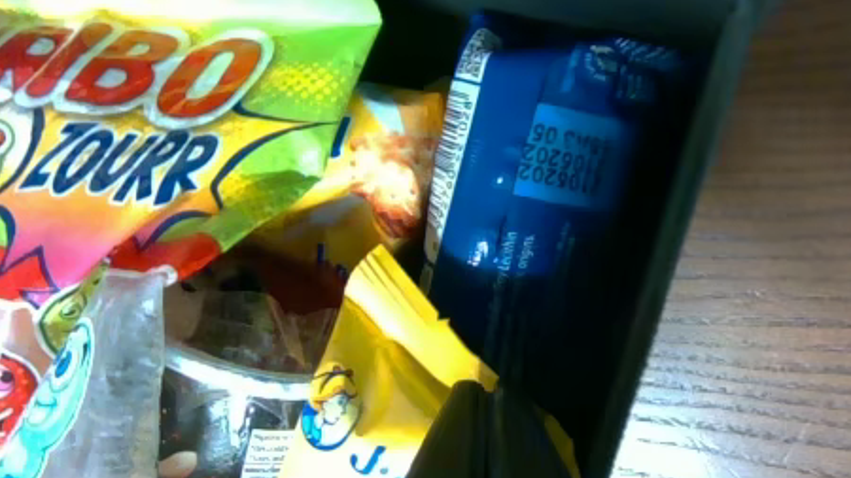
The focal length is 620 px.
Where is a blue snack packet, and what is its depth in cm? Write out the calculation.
Position in the image: (556, 91)
Edges: (440, 149), (613, 224)
Size in the image = sqrt((613 - 440)**2 + (224 - 149)**2) = 189 px
Actual size ~ 3.4 cm
Distance = focal length * actual size / size in the image = 620 * 3.4 / 189 = 11.2 cm
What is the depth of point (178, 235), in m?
0.104
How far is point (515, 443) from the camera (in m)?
0.073
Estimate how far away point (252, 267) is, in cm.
11.9
